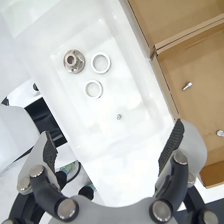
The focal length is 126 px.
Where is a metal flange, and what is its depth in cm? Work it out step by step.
Pixel: (74, 60)
Opposite edges: (63, 61), (85, 61)
Apparent size = 85 - 63 = 22 px
Actual size ≈ 5.1 cm
Distance from the camera = focal length × actual size / apparent size = 126 × 5.1 / 22 = 29.2 cm
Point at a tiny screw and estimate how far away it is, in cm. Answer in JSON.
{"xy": [118, 117], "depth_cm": 33.6}
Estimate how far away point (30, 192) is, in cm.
7.7
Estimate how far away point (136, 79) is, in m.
0.307
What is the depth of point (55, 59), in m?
0.327
